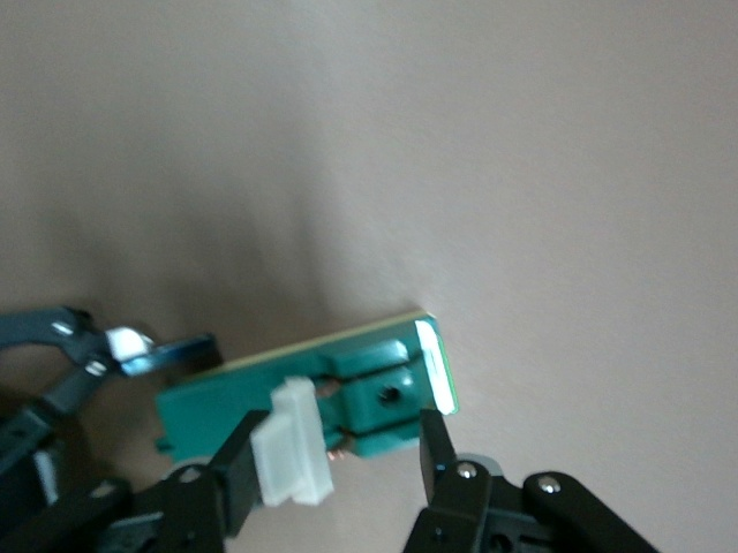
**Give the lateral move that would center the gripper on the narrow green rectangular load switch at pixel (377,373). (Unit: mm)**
Right by 13 millimeters.

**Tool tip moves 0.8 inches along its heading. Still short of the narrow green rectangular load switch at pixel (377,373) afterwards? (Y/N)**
N.

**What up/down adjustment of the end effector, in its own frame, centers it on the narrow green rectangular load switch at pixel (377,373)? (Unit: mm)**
Up by 23 millimeters.

